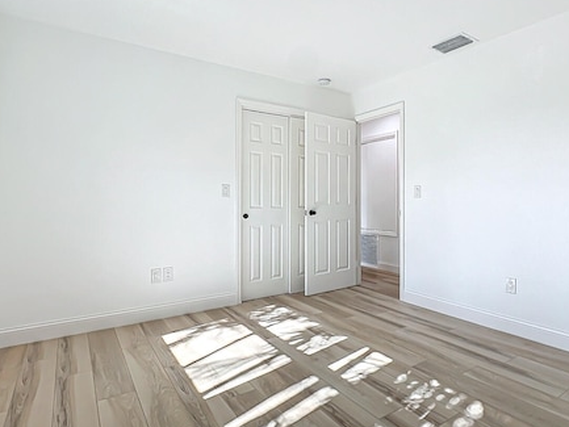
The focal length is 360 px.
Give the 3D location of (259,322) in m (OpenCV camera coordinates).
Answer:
(-0.20, 1.00, 3.35)

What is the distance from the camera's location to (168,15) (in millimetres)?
2881

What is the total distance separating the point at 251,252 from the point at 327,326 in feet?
4.35

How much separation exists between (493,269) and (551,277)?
1.54 ft

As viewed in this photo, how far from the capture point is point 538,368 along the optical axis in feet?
7.23

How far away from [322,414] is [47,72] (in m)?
3.24

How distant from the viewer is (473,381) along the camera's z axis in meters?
2.09

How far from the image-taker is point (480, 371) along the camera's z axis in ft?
7.27

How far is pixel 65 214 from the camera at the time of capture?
3.20 m

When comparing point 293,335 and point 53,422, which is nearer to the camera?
point 53,422

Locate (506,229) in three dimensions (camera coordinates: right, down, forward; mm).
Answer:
(1906, 136, 2843)

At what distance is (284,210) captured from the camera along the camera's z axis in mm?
4311

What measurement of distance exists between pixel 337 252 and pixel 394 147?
2484mm

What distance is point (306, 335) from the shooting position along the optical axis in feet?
9.73

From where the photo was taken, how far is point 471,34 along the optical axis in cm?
285

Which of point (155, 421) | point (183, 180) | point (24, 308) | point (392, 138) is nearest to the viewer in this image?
point (155, 421)

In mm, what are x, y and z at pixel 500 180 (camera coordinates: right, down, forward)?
(1880, -285, 2894)

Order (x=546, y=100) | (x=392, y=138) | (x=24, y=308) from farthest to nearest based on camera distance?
(x=392, y=138) > (x=24, y=308) > (x=546, y=100)

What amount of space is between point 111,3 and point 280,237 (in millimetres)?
2643

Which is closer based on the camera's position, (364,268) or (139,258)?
(139,258)

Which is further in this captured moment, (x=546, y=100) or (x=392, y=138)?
(x=392, y=138)

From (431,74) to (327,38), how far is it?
3.93 ft

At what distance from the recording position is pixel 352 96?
4.68 meters
